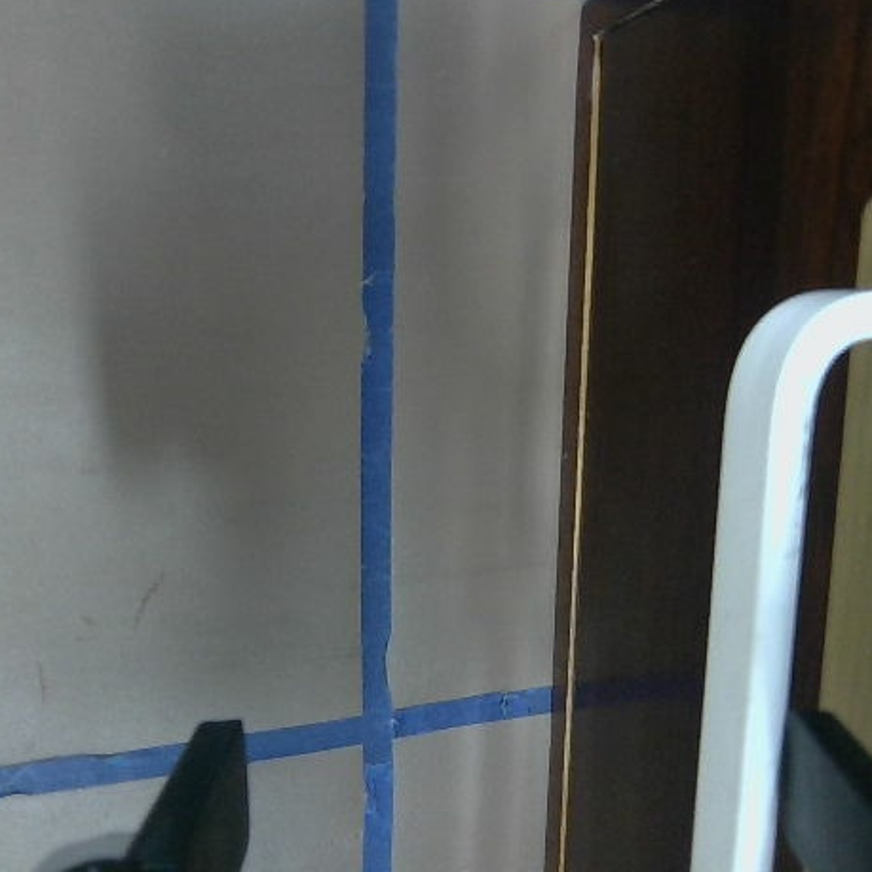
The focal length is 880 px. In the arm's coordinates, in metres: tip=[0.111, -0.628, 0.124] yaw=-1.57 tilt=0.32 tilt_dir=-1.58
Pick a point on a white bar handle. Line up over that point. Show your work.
White bar handle: pixel (758, 586)
Spot straight below the gripper: (358, 558)
Offset right in the picture ≈ 0.029 m
Offset up in the picture ≈ 0.034 m (measured in the arm's xy plane; from this camera angle, the point appears below the landing spot)
Picture right, in the arm's axes = (cos(yaw), sin(yaw)) = (cos(-1.57), sin(-1.57)) = (0.001, -1.000)
Picture up, in the arm's axes = (-sin(yaw), cos(yaw)) = (1.000, 0.001)
Move = offset right · picture right + offset up · picture up = 0.029 · (0.001, -1.000) + 0.034 · (1.000, 0.001) = (0.034, -0.029) m
Goal = tip + move = (0.111, -0.628) + (0.034, -0.029) = (0.145, -0.657) m
Distance to move = √(0.034² + (-0.029)²) = 0.045 m
Lined up before the move (within 0.02 m)? 0.045 ≥ 0.02, so no
